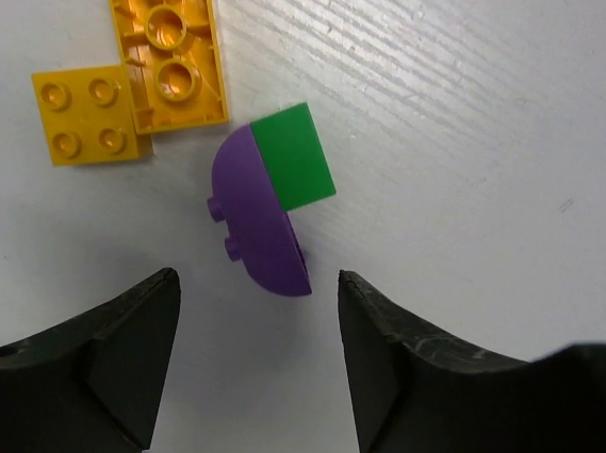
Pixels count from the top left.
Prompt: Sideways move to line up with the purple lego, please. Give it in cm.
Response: 0.2 cm right

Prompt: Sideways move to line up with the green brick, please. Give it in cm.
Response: 1.0 cm right

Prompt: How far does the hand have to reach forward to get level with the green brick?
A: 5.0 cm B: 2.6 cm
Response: B

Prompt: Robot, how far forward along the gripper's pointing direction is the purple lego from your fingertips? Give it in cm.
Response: 0.7 cm

